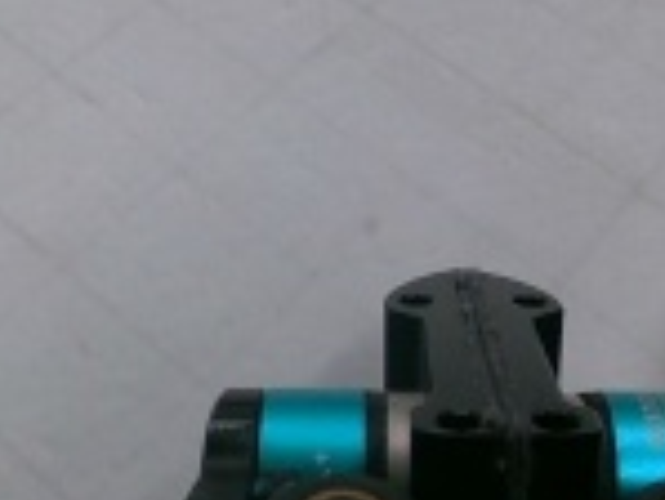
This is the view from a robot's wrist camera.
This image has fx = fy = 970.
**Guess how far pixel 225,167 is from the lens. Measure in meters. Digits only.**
0.130

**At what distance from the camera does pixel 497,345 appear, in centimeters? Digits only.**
8.6

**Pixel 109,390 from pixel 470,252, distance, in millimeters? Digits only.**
48

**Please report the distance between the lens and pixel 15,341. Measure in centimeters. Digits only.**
11.5

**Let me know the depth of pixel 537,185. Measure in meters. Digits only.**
0.131

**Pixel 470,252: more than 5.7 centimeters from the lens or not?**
Yes

